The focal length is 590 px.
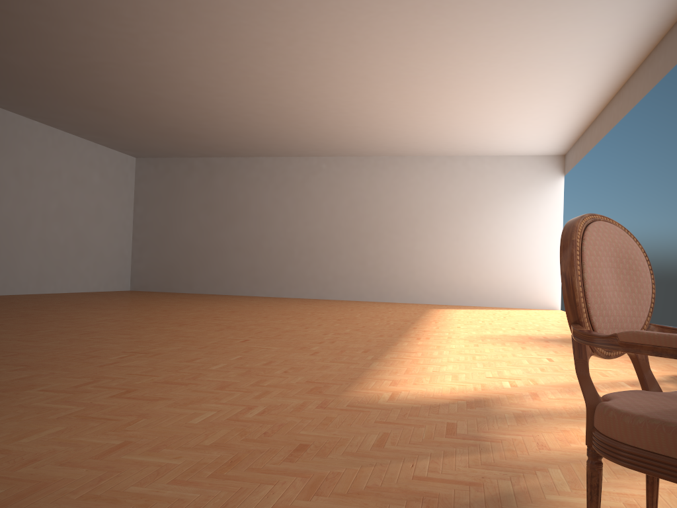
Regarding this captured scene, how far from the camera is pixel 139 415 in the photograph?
2.88m

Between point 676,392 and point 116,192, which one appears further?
point 116,192

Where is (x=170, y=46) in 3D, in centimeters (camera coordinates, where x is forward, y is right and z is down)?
(869, -249, -318)

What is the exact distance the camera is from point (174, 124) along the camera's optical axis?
13.4m

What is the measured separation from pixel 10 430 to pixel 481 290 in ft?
45.8

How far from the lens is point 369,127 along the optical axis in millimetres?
13072

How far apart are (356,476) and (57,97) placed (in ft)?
38.4

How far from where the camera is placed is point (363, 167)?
16.2 m

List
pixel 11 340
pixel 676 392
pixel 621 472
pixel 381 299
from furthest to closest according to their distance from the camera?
pixel 381 299 → pixel 11 340 → pixel 621 472 → pixel 676 392

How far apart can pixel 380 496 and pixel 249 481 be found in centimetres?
46

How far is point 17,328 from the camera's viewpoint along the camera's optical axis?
6.46 m

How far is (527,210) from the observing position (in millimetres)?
15291

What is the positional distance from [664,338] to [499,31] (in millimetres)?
7350

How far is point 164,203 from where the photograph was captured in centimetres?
1744

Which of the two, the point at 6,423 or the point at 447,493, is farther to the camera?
the point at 6,423

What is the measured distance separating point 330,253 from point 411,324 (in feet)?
25.1

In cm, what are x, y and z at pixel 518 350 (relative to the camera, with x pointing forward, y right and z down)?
(612, 188, 93)

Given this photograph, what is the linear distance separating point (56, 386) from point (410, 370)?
97.8 inches

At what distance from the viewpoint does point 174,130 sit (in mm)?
13988

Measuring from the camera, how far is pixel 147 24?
26.0 feet

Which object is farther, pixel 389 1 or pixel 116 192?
pixel 116 192

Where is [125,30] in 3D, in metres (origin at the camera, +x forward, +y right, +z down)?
(8.13, -2.95, -3.20)

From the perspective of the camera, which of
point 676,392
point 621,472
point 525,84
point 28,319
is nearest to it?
point 676,392
